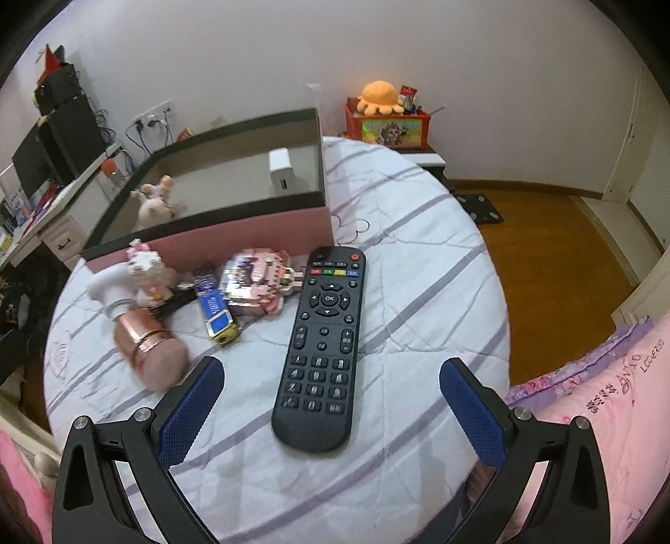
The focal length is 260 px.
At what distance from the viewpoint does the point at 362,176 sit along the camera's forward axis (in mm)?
275

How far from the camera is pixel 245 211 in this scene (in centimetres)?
17.7

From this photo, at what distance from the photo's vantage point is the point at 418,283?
186mm

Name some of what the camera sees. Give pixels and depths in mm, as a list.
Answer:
- rose-gold cylinder (149, 347): 135 mm
- orange plush (380, 96): 779 mm
- blue lighter (216, 308): 179 mm
- pig figurine (153, 207): 223 mm
- pink block model (260, 285): 177 mm
- black remote (325, 339): 157 mm

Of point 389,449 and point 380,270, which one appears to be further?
point 380,270

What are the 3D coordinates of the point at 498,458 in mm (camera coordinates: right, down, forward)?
(52, 53, 53)

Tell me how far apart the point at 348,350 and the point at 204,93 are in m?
1.233

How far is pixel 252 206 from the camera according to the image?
0.175 meters

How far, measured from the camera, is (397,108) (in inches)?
31.85

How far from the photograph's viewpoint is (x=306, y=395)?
0.136 metres

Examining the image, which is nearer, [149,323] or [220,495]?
[220,495]

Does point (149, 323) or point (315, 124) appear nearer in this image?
point (149, 323)

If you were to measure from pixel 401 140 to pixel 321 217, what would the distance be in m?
0.950

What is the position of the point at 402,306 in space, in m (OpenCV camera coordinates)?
(0.050, 0.014, 0.176)

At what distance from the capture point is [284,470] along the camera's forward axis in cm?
12.0

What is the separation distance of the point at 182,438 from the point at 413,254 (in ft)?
0.643

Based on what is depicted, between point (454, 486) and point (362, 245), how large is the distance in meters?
0.193

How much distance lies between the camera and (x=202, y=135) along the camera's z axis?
31.2 cm
